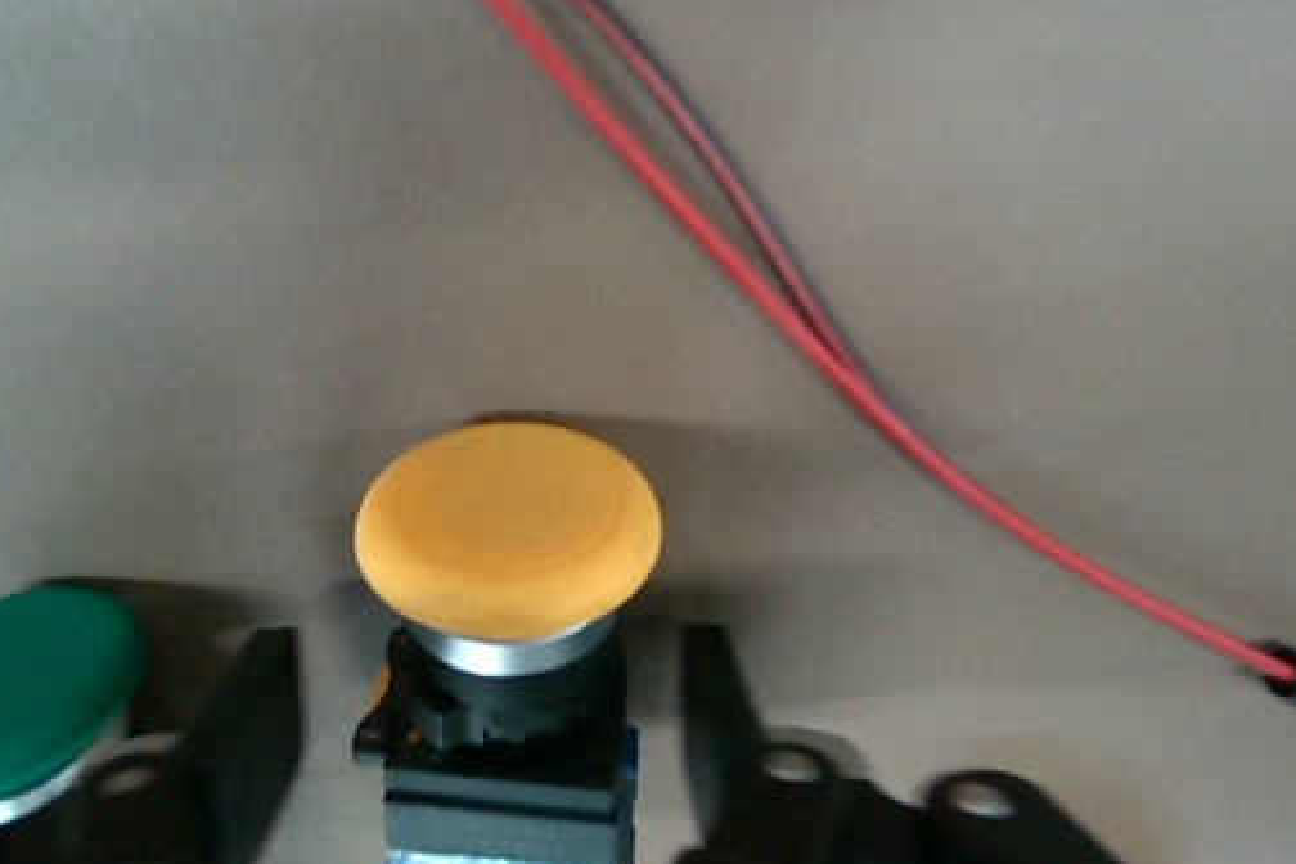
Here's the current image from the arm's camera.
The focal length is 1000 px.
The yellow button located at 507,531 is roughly 3.9 cm across.
